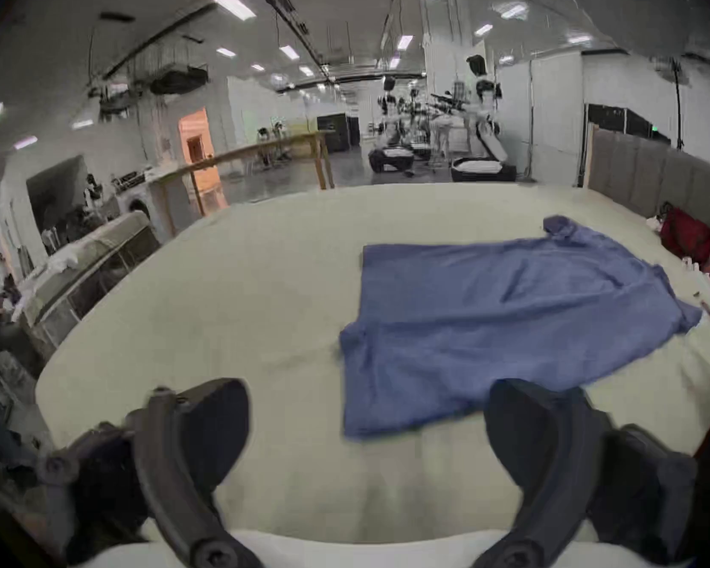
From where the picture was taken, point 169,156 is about 5.3 metres away.
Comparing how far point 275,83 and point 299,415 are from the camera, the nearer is point 299,415.
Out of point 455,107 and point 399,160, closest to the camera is point 455,107.
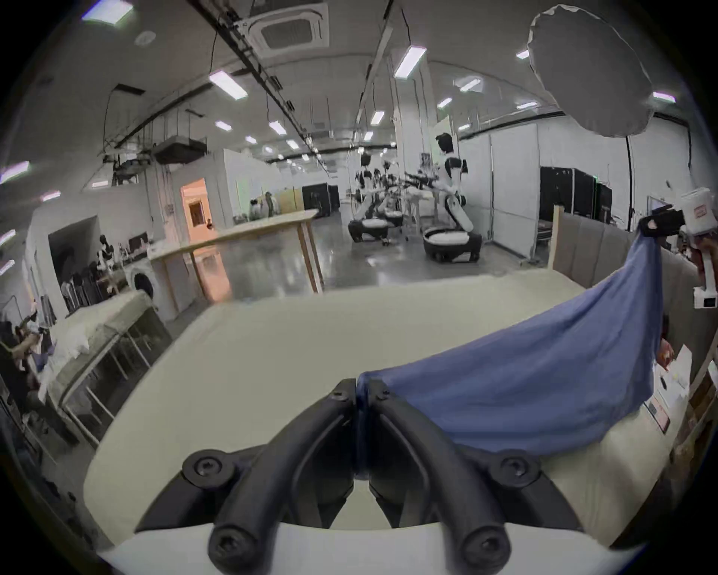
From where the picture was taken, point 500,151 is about 2.2 metres away.
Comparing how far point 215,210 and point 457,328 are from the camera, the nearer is point 457,328.
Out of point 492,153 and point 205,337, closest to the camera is point 205,337.
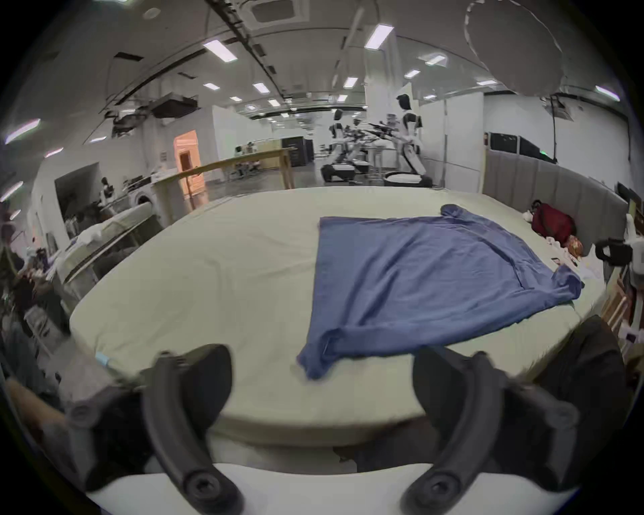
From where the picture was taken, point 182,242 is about 0.6 metres away.
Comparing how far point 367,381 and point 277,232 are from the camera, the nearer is point 367,381.
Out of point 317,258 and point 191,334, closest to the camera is point 191,334.
